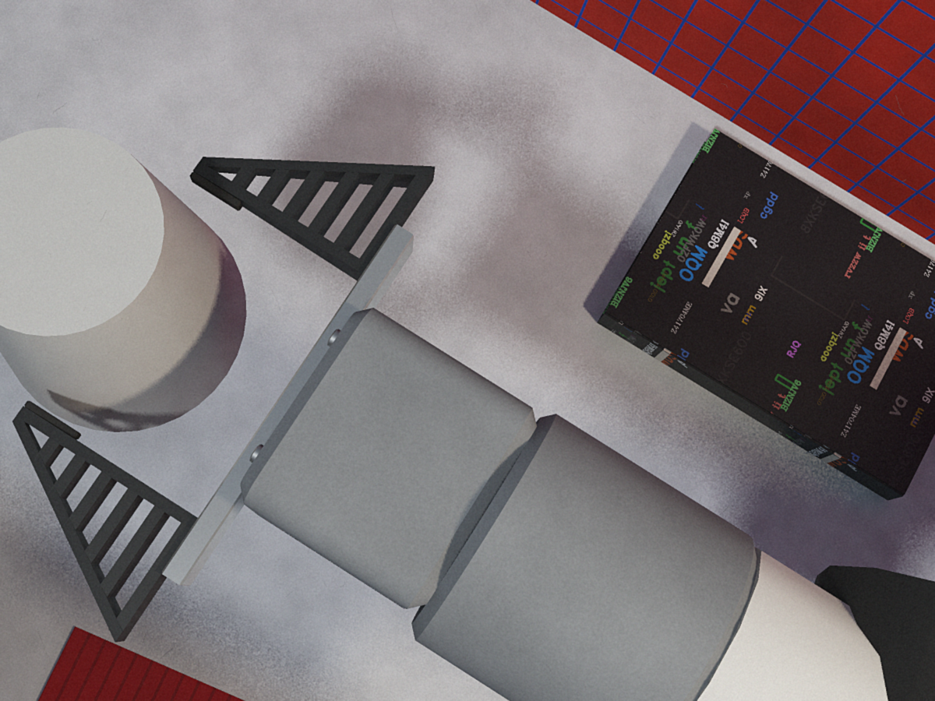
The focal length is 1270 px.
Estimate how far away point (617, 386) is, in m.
0.661
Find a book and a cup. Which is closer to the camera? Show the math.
Book: at (789, 314), depth ≈ 66.1 cm
Cup: at (110, 285), depth ≈ 29.2 cm
Depths: 29.2 < 66.1
Answer: cup
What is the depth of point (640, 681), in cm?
29.3
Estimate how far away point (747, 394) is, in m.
0.649
